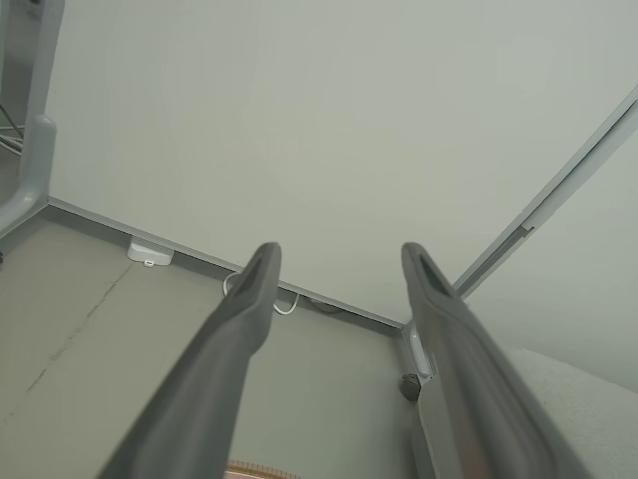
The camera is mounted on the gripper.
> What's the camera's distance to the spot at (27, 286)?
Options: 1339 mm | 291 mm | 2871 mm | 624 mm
624 mm
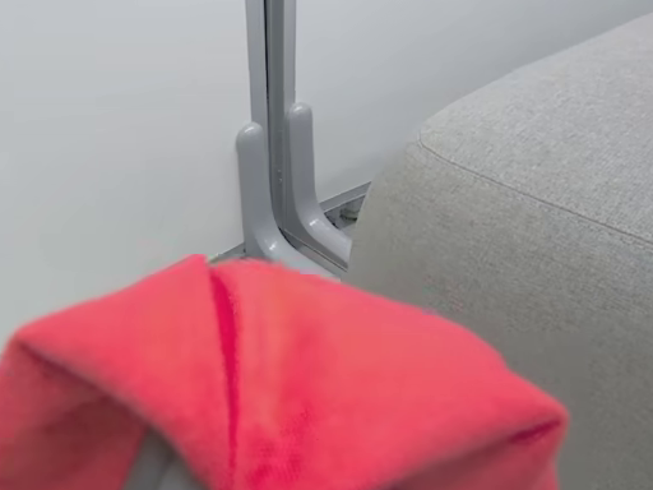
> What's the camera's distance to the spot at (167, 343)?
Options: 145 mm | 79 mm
79 mm
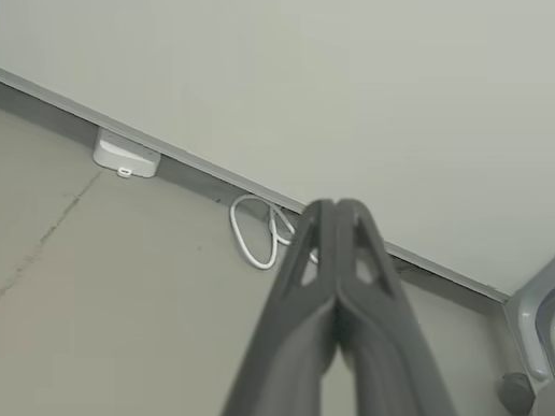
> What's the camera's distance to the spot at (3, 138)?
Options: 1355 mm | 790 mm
790 mm
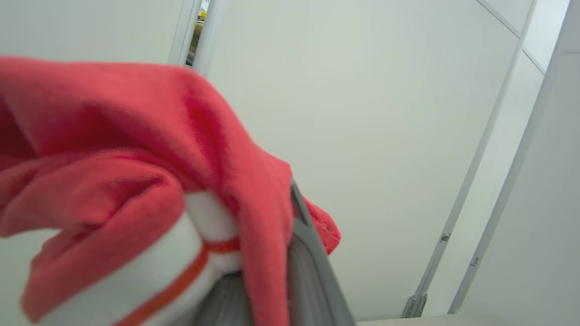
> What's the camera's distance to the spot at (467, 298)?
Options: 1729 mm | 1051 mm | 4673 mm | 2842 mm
1051 mm
